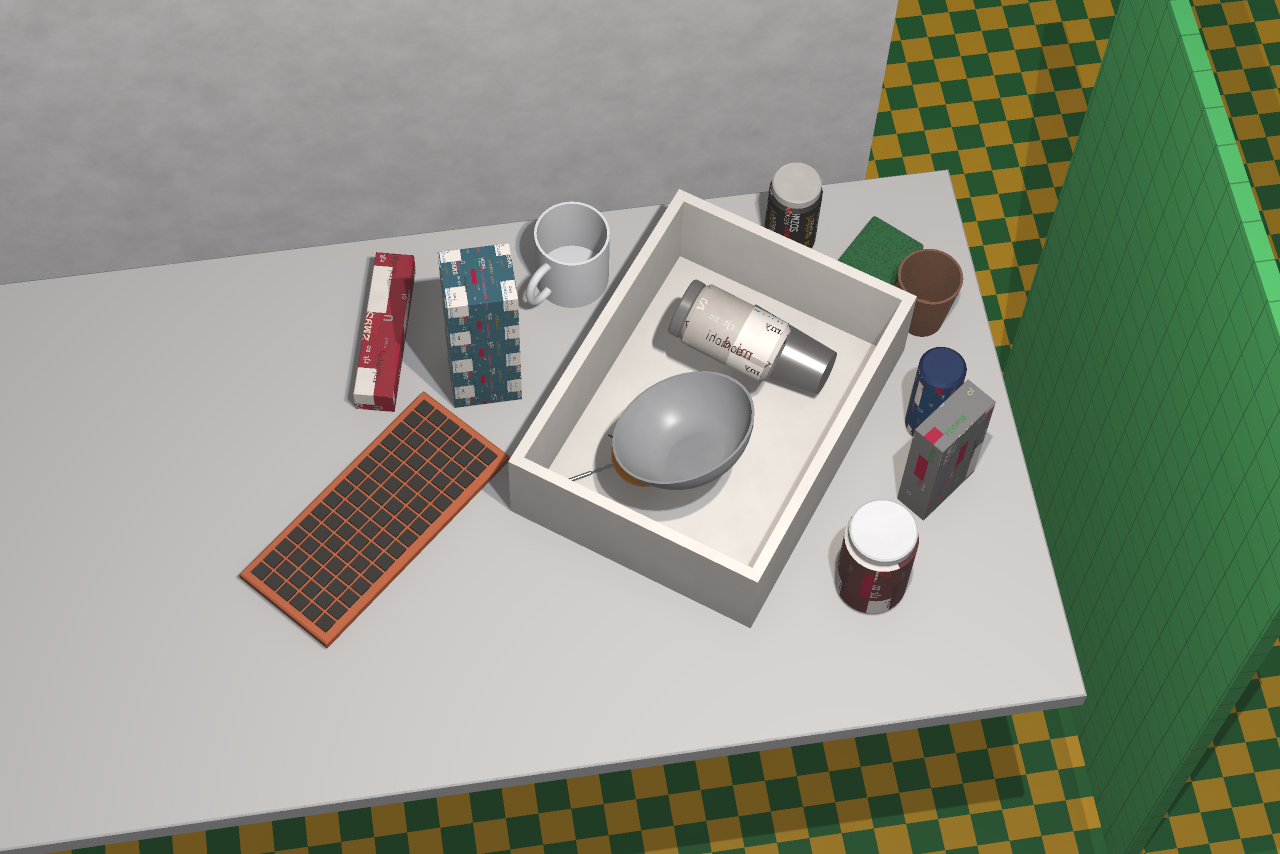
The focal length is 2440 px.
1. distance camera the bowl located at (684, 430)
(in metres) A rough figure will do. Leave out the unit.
2.7
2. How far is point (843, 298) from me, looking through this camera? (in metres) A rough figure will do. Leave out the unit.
2.8
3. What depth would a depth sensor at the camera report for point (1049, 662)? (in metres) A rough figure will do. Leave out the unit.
2.7
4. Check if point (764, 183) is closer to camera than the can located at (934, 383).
no
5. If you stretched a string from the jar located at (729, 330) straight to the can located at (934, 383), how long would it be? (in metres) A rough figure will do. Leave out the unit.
0.2
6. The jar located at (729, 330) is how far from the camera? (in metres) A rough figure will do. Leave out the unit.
2.7
